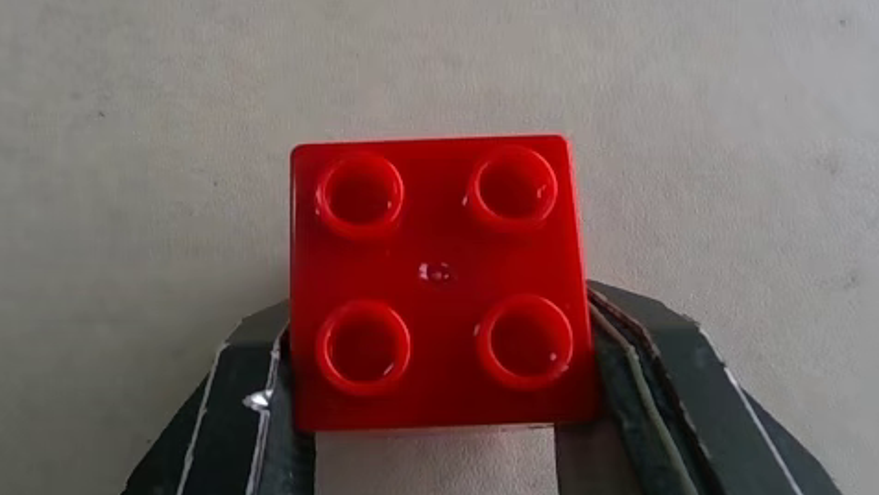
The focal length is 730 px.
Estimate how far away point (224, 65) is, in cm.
13.1
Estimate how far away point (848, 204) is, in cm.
12.5
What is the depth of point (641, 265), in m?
0.120
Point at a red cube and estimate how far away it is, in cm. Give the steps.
Pixel: (440, 311)
Edges: (290, 289), (583, 277)
Span in the image = sqrt((583 - 290)^2 + (289 - 277)^2) = 293 px
Real span: about 3.1 cm
Distance from the camera = focal length * real span / span in the image = 730 * 3.1 / 293 = 7.7 cm
